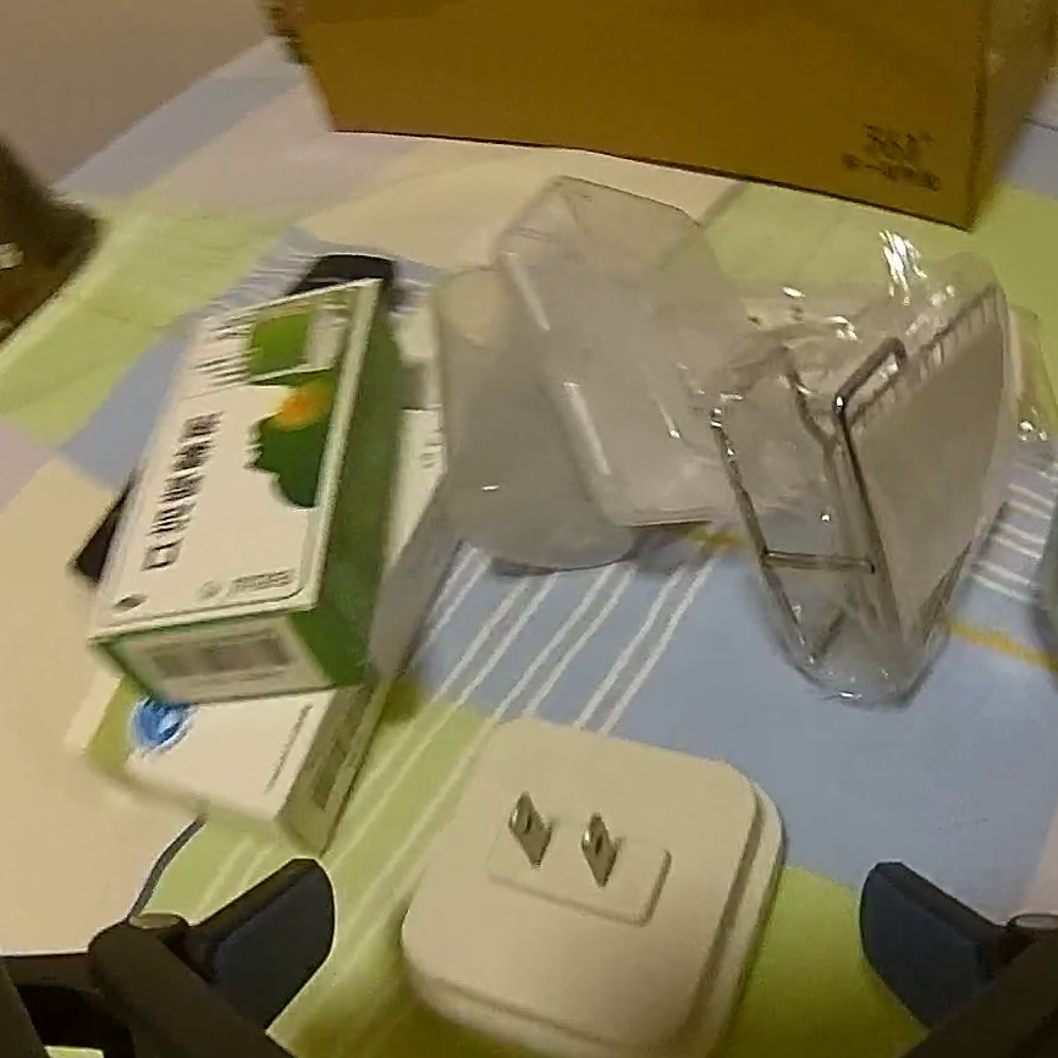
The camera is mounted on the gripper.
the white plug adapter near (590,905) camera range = 151 mm
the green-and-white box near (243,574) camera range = 174 mm
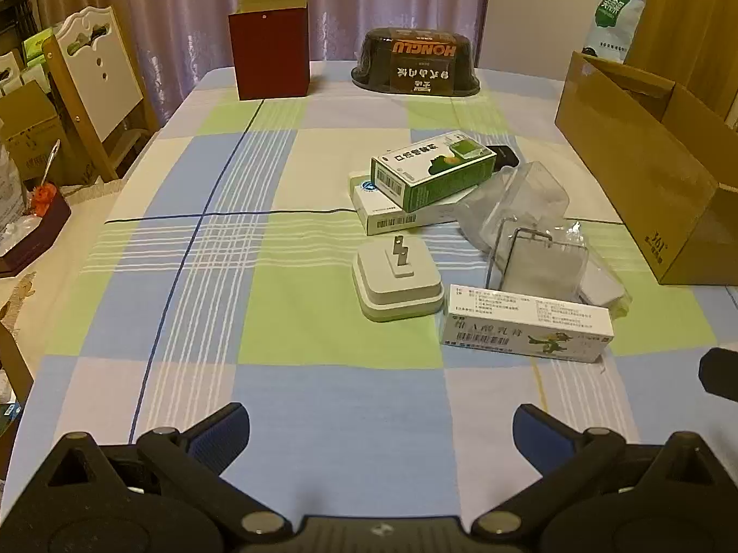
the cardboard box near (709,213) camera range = 265 mm
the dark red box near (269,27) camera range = 445 mm
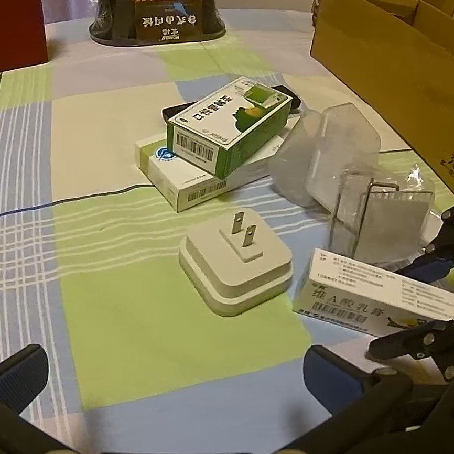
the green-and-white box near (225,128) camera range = 285 mm
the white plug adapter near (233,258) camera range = 239 mm
